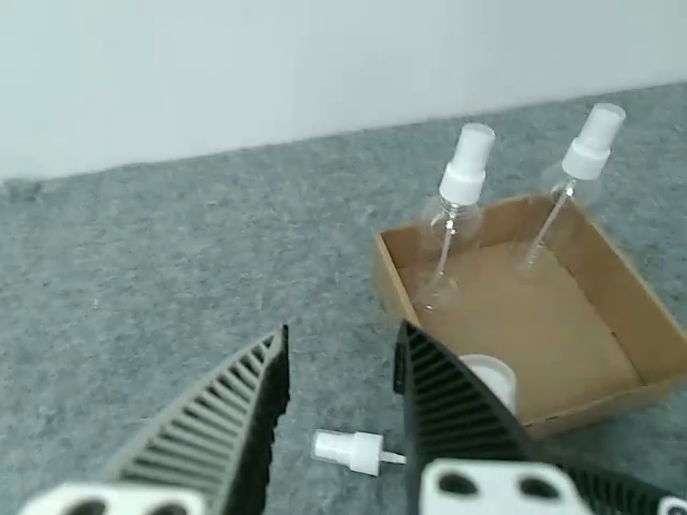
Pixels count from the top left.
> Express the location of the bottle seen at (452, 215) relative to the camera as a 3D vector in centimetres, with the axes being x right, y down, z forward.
6.3, -2.7, 27.5
